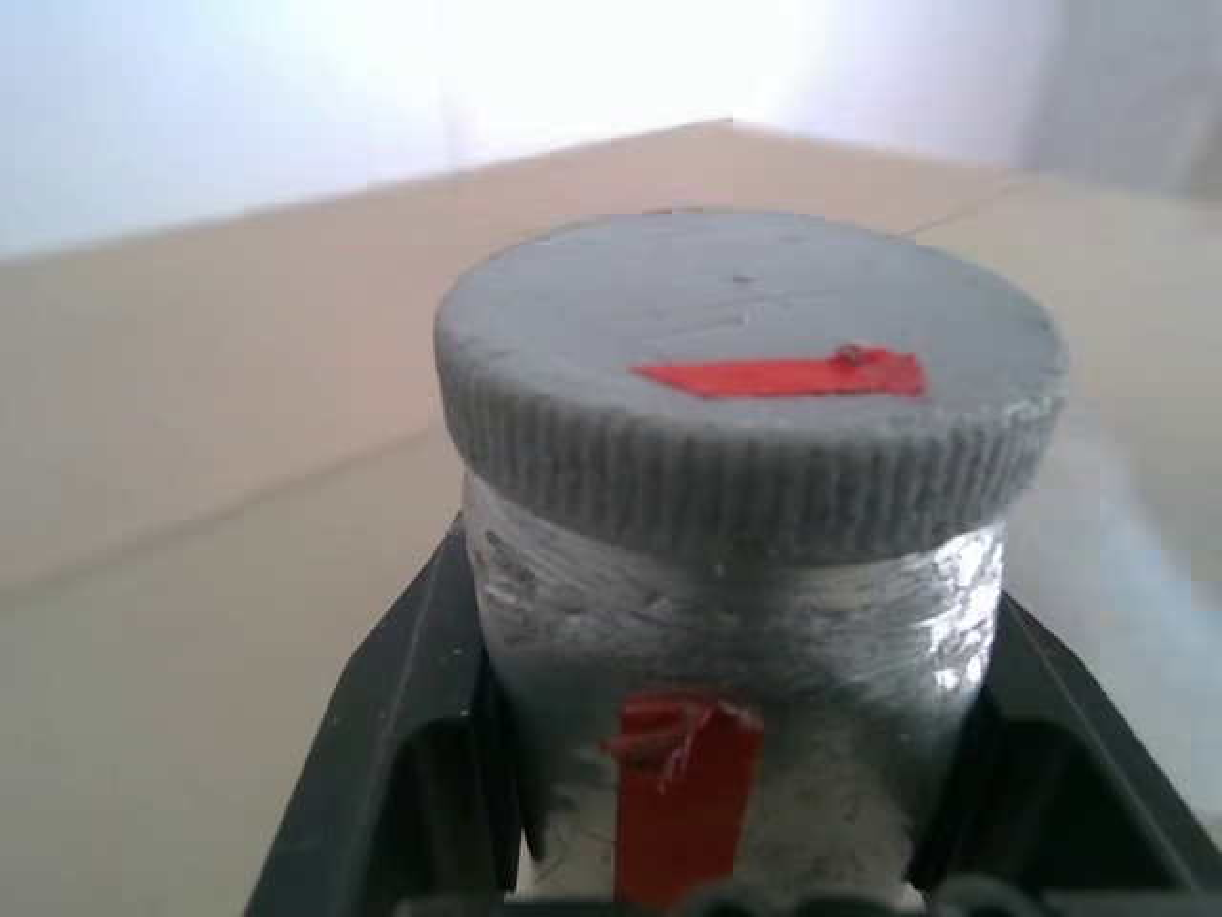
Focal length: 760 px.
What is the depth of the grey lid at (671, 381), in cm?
5.6
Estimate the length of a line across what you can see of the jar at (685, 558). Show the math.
True size ≈ 4.2 cm
Endpoints: (472, 564), (1001, 551)
Size in the image = sqrt((1001 - 472)^2 + (564 - 551)^2) = 529 px
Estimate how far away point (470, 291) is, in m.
0.063
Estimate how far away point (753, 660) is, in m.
0.054
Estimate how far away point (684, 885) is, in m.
0.064
